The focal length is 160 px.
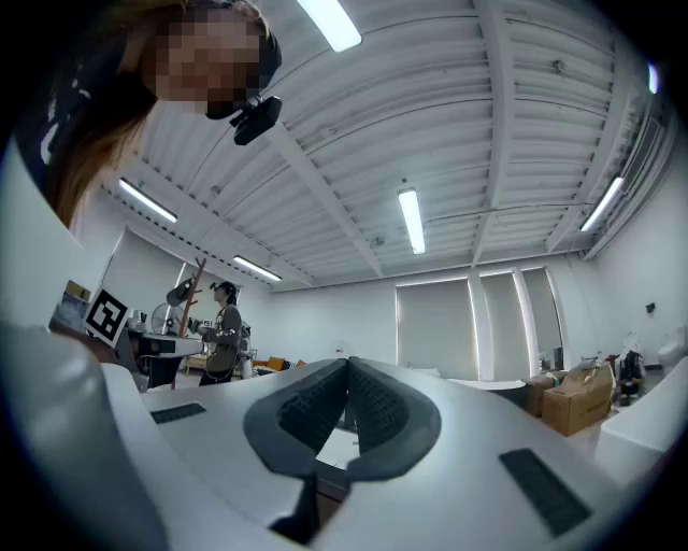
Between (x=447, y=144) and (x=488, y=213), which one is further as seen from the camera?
(x=488, y=213)

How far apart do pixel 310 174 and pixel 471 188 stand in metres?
2.23

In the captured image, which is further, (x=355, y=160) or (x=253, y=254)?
(x=253, y=254)

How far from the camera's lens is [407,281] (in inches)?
157.61

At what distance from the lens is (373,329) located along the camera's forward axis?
387.5 centimetres

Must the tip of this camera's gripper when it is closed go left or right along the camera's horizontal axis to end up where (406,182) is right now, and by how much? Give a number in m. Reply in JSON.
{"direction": "right", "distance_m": 0.831}

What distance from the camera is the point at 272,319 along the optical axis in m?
5.34

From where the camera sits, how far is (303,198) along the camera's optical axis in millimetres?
2314

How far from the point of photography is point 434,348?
10.400 ft

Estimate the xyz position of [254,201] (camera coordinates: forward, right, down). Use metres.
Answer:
(2.357, -1.507, -1.212)

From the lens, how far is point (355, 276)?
4.46 meters

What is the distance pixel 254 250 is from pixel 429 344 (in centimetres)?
450.9

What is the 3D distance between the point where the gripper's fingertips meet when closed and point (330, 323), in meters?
4.52

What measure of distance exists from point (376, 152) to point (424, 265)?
9.330 ft

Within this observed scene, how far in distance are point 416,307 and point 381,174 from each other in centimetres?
304.2

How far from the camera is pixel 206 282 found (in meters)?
4.12

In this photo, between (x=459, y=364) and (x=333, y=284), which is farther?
(x=333, y=284)

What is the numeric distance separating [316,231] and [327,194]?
3.457ft

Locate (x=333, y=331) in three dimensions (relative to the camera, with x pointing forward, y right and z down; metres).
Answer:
(4.270, -0.313, 1.548)

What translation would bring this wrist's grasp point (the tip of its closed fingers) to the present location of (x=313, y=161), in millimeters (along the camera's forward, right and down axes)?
(1659, -390, -1458)

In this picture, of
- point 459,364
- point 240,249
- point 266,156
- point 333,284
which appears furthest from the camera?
point 333,284

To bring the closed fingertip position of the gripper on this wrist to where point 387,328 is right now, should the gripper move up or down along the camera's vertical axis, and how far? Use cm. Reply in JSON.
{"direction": "down", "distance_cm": 124.4}

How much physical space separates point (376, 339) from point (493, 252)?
347.2 centimetres

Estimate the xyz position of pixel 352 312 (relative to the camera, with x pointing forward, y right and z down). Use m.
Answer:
(4.301, 0.182, 1.012)

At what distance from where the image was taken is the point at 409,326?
3617mm

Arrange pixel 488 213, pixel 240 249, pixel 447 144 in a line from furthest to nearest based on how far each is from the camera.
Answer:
pixel 240 249
pixel 488 213
pixel 447 144

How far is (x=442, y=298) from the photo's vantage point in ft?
11.52
